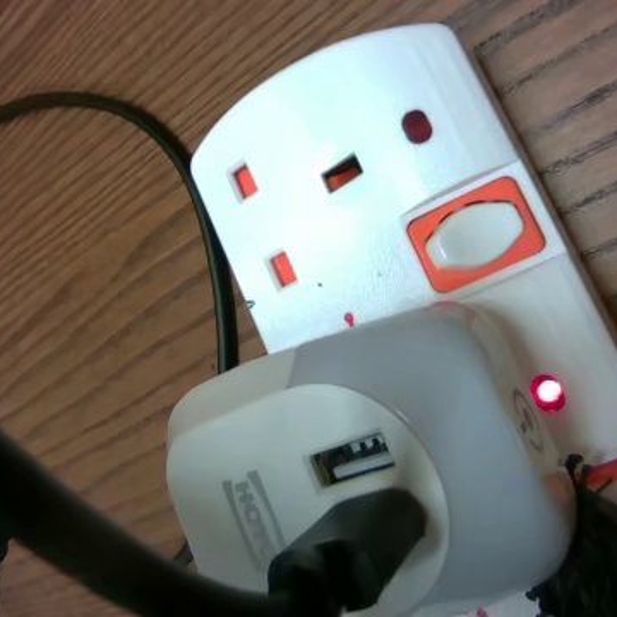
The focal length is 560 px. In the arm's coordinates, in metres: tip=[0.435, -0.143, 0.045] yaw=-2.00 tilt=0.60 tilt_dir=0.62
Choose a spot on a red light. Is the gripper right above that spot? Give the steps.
Red light: at (549, 393)
Spot straight below the gripper: (276, 510)
Error right in the image ≈ 0.039 m
Error up in the image ≈ 0.019 m
Image right, in the arm's axes = (cos(yaw), sin(yaw)) = (cos(-2.00), sin(-2.00)) = (-0.416, -0.909)
Image up, in the arm's axes = (-sin(yaw), cos(yaw)) = (0.909, -0.416)
Move = error right × image right + error up × image up = 0.039 × (-0.416, -0.909) + 0.019 × (0.909, -0.416) = (0.001, -0.043) m
Target = tip + move = (0.435, -0.143) + (0.001, -0.043) = (0.436, -0.186) m
Length of the move = √(0.001² + (-0.043)²) = 0.043 m
Lined up (within 0.02 m)? 0.043 ≥ 0.02, so no
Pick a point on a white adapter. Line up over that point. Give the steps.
White adapter: at (353, 448)
Spot straight below the gripper: (276, 510)
Error right in the image ≈ 0.015 m
Error up in the image ≈ 0.016 m
Image right, in the arm's axes = (cos(yaw), sin(yaw)) = (cos(-2.00), sin(-2.00)) = (-0.416, -0.909)
Image up, in the arm's axes = (-sin(yaw), cos(yaw)) = (0.909, -0.416)
Move = error right × image right + error up × image up = 0.015 × (-0.416, -0.909) + 0.016 × (0.909, -0.416) = (0.008, -0.020) m
Target = tip + move = (0.435, -0.143) + (0.008, -0.020) = (0.443, -0.163) m
Length of the move = √(0.008² + (-0.020)²) = 0.022 m
Lined up before the move (within 0.02 m)? 0.022 ≥ 0.02, so no
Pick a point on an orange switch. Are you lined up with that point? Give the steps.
Orange switch: at (472, 240)
Spot straight below the gripper: (276, 510)
Error right in the image ≈ 0.023 m
Error up in the image ≈ 0.046 m
Image right, in the arm's axes = (cos(yaw), sin(yaw)) = (cos(-2.00), sin(-2.00)) = (-0.416, -0.909)
Image up, in the arm's axes = (-sin(yaw), cos(yaw)) = (0.909, -0.416)
Move = error right × image right + error up × image up = 0.023 × (-0.416, -0.909) + 0.046 × (0.909, -0.416) = (0.032, -0.040) m
Target = tip + move = (0.435, -0.143) + (0.032, -0.040) = (0.467, -0.183) m
Length of the move = √(0.032² + (-0.040)²) = 0.051 m
Lined up (within 0.02 m)? 0.051 ≥ 0.02, so no
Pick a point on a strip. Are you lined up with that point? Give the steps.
Strip: at (422, 189)
Spot straight below the gripper: (276, 510)
Error right in the image ≈ 0.014 m
Error up in the image ≈ 0.056 m
Image right, in the arm's axes = (cos(yaw), sin(yaw)) = (cos(-2.00), sin(-2.00)) = (-0.416, -0.909)
Image up, in the arm's axes = (-sin(yaw), cos(yaw)) = (0.909, -0.416)
Move = error right × image right + error up × image up = 0.014 × (-0.416, -0.909) + 0.056 × (0.909, -0.416) = (0.045, -0.036) m
Target = tip + move = (0.435, -0.143) + (0.045, -0.036) = (0.480, -0.179) m
Length of the move = √(0.045² + (-0.036)²) = 0.058 m
Lined up (within 0.02 m)? 0.058 ≥ 0.02, so no
